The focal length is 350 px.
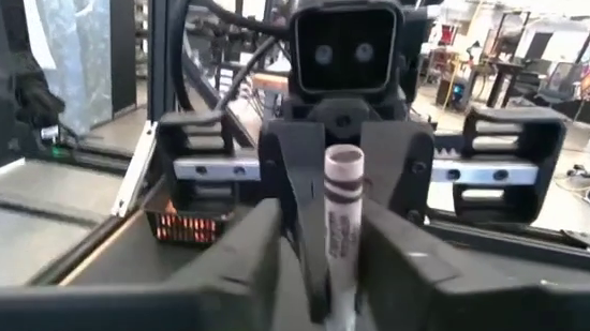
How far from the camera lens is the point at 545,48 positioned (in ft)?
14.257

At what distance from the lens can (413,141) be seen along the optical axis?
0.480ft

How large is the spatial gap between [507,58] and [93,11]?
463.1cm

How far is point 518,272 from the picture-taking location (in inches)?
19.82

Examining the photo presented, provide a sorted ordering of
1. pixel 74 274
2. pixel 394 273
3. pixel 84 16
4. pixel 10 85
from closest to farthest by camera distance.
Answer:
pixel 394 273
pixel 74 274
pixel 10 85
pixel 84 16

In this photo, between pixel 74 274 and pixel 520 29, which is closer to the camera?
pixel 74 274

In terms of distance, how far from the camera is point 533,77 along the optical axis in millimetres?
4478

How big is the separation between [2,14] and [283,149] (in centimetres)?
64.2

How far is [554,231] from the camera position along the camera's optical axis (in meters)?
0.597

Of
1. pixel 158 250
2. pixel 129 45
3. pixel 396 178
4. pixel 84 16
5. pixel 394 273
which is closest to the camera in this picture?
pixel 394 273

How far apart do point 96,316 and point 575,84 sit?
549.5 cm

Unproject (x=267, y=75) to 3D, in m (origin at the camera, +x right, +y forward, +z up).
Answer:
(-0.150, 1.885, 0.489)

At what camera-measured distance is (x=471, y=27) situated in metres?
4.407

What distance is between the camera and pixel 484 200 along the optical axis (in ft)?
0.604

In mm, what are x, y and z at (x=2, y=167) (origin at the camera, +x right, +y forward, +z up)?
(-1812, 2074, -14)

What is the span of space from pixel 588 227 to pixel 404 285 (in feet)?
10.531

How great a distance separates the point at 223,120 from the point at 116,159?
0.536 m

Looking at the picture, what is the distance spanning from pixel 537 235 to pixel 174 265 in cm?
56.8

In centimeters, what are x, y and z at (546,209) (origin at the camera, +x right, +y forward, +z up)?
(189.8, 270.6, -33.2)

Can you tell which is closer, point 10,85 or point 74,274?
point 74,274

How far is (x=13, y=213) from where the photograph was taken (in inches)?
68.04

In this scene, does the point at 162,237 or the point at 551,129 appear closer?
the point at 551,129

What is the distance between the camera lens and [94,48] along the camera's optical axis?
272.6 centimetres
